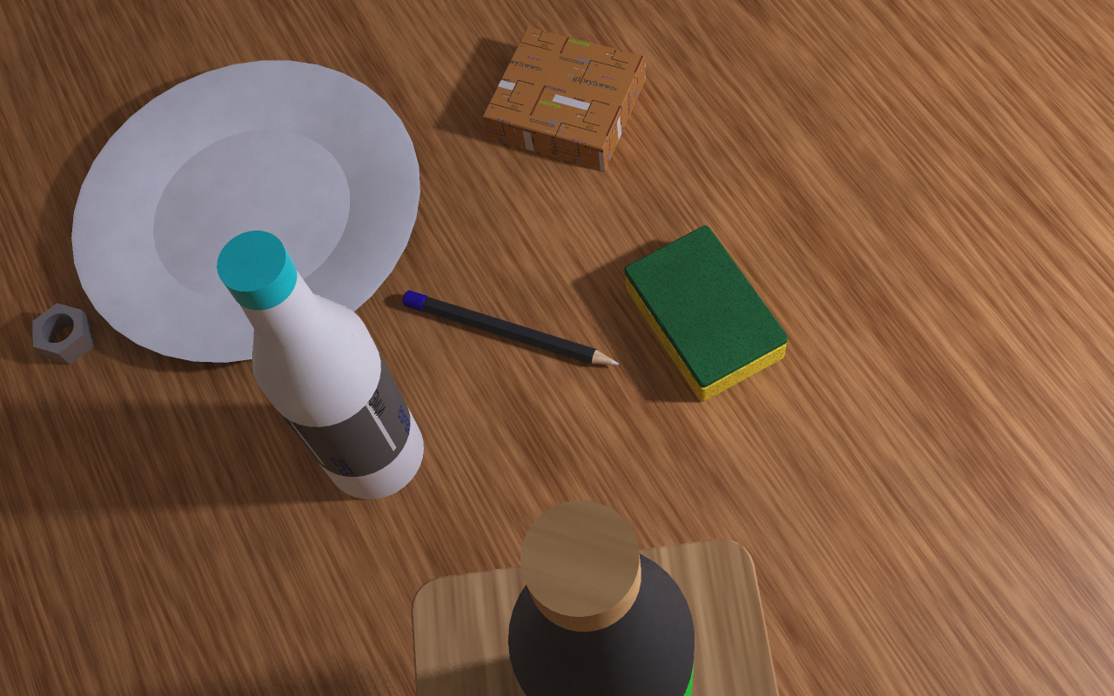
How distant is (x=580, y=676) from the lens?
34.7 centimetres

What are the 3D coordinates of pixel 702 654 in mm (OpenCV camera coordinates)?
(63, 132, 513)

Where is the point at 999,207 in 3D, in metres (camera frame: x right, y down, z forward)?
(0.278, -0.088, 0.750)

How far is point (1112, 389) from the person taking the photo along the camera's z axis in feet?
2.269

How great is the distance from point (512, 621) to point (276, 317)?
20.6 centimetres

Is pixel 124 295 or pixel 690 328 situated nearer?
pixel 690 328

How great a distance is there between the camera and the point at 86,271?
77.1cm

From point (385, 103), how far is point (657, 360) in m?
0.261

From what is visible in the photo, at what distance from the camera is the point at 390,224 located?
30.27 inches

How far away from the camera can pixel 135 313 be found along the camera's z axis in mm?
757

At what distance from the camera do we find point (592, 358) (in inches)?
28.34

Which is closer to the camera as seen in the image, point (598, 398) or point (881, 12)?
point (598, 398)

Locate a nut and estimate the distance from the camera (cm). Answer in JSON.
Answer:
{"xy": [55, 324], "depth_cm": 76.6}

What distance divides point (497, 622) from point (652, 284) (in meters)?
0.262

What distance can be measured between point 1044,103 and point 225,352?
1.804ft

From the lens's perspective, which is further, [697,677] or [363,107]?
[363,107]

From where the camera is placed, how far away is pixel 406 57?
845 mm

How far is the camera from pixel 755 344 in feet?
2.278

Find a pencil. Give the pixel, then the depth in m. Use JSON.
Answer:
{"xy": [506, 329], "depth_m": 0.733}
